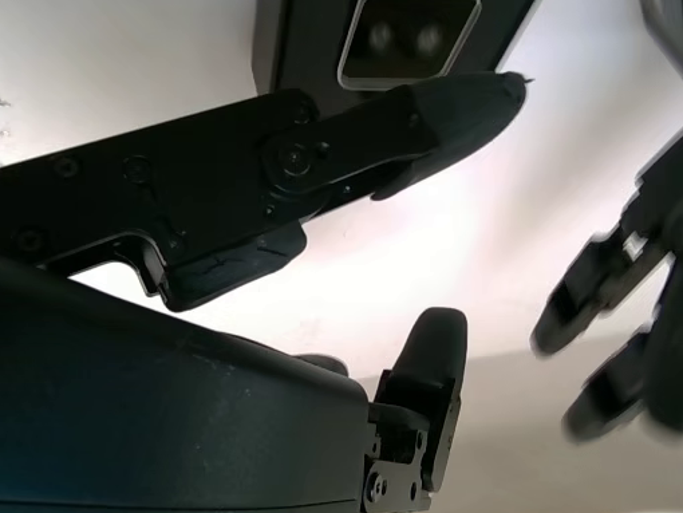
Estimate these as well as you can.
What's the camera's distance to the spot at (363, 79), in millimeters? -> 179mm
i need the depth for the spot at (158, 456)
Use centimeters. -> 6.1cm
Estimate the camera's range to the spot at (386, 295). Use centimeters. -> 41.4cm
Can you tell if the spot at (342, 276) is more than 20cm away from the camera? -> yes
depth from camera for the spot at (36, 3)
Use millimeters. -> 167mm
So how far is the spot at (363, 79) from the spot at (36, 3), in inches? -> 4.3in
